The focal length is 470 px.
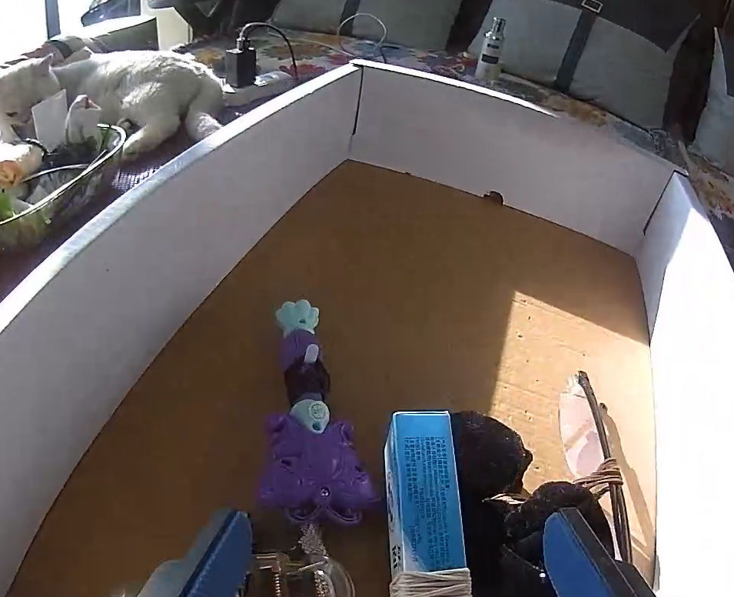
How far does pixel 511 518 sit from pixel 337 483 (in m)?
0.075

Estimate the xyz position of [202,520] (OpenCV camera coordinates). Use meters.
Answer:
(-0.075, 0.095, 0.184)

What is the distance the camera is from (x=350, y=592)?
152mm

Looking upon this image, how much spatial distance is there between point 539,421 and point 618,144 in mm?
252

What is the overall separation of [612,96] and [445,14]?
1.706 ft

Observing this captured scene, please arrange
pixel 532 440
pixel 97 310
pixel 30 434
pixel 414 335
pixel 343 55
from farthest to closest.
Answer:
pixel 343 55 > pixel 414 335 > pixel 532 440 > pixel 97 310 > pixel 30 434

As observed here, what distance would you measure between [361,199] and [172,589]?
350 millimetres

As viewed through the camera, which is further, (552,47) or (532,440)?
(552,47)

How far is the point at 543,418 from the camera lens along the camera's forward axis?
0.805 ft

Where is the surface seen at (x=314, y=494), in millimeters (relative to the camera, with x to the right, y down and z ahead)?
(-23, 81, 184)

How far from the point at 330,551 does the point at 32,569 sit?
14.5cm

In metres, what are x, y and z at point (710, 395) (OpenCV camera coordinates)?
(0.180, 0.042, 0.197)

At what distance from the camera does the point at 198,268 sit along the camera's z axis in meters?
0.267

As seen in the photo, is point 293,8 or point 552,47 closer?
point 552,47

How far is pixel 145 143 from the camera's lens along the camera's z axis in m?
0.580

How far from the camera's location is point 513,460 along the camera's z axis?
18.1 cm

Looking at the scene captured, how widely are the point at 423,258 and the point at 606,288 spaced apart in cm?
15.1

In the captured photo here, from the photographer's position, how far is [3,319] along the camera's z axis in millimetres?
139

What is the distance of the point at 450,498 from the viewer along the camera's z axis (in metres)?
0.150

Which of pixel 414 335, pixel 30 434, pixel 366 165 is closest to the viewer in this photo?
pixel 30 434

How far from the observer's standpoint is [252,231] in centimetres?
31.9

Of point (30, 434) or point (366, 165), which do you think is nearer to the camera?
point (30, 434)

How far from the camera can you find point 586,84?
1064mm
